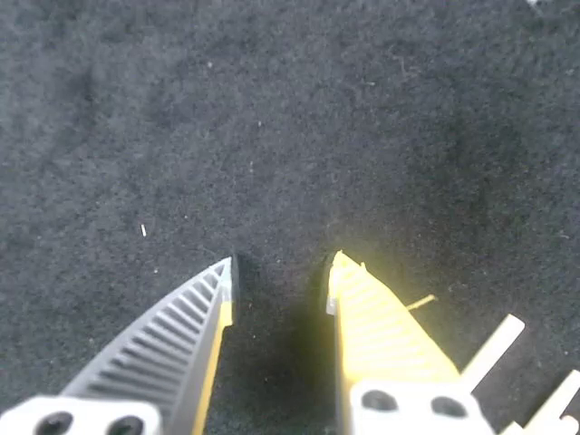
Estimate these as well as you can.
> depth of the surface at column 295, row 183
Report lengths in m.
approx. 0.120 meters
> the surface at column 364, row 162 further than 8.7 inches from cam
no
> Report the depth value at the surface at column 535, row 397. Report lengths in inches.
approx. 5.7 inches
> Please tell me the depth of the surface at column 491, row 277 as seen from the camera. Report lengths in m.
approx. 0.133 meters
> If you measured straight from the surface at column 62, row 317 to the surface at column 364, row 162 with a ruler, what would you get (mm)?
approx. 100 millimeters
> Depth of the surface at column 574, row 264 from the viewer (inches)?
approx. 5.3 inches
